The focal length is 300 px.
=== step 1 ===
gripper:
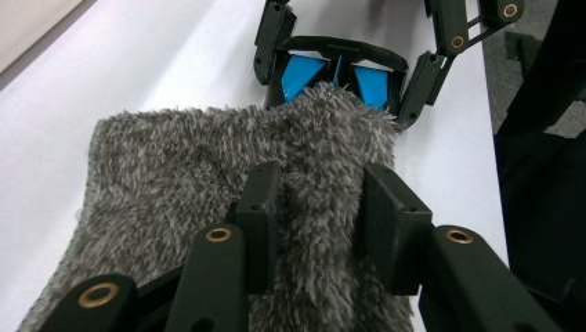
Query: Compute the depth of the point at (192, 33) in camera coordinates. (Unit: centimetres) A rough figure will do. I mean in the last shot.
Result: Approximately 21 cm.
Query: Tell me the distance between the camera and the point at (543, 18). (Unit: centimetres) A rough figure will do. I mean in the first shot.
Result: Approximately 124 cm.
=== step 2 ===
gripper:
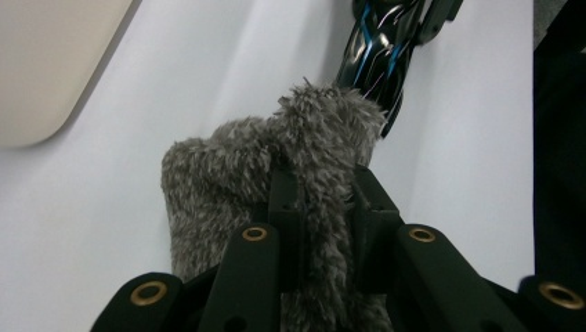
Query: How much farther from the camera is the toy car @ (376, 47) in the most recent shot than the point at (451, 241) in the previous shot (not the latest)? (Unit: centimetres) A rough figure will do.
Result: 9 cm.
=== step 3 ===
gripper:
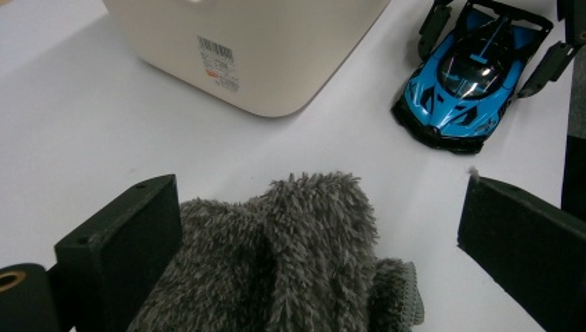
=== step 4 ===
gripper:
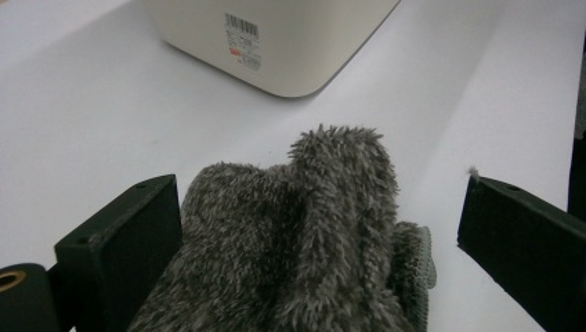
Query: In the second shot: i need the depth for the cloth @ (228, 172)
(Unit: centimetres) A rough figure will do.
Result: Approximately 10 cm.
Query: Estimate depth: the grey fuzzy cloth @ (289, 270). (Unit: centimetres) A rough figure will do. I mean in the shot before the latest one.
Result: Approximately 9 cm.
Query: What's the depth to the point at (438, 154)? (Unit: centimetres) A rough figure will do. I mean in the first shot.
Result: Approximately 16 cm.
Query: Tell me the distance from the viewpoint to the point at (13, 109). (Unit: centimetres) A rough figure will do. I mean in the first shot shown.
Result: Approximately 18 cm.
